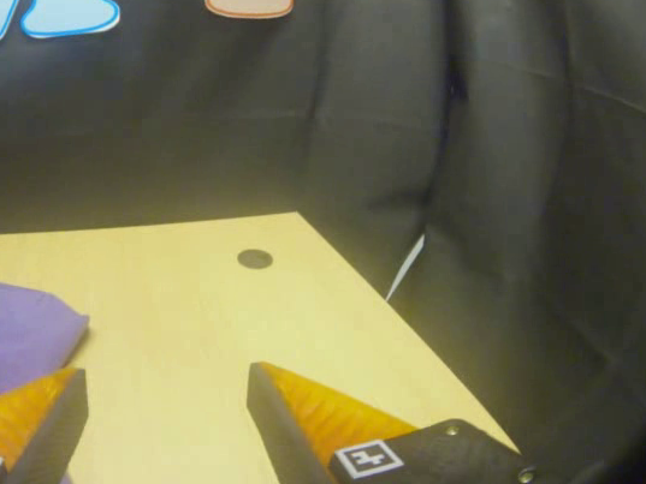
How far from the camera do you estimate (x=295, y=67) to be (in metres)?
0.556

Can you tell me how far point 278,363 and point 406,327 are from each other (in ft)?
0.571

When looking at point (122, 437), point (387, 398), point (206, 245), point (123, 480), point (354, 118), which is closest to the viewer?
point (123, 480)

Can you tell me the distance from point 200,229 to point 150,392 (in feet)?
1.077

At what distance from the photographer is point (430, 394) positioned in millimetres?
384

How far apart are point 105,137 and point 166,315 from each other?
0.311 m

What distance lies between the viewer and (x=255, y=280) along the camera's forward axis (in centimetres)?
49.8

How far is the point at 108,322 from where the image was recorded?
0.372 meters

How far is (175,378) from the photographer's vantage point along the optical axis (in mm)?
336

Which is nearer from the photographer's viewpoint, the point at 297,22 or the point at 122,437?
the point at 122,437

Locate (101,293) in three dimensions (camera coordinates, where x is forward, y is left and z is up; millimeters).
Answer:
(407, 260, -78)

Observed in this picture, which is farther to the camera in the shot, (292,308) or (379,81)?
(379,81)

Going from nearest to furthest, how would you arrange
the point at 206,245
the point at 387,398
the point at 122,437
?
the point at 122,437 → the point at 387,398 → the point at 206,245

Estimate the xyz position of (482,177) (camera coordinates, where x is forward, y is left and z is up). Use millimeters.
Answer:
(607, -281, 107)

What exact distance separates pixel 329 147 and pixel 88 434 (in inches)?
22.46

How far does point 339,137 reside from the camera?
625 mm

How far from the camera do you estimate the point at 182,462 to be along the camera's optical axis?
0.260 m

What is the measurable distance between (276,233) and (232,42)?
0.341m

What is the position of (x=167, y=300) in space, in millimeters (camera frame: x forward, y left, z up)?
(427, 179, -83)

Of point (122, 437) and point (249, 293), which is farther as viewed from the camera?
point (249, 293)

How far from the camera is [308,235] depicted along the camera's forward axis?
621 millimetres

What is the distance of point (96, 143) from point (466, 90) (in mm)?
613

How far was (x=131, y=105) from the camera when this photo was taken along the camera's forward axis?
0.466m
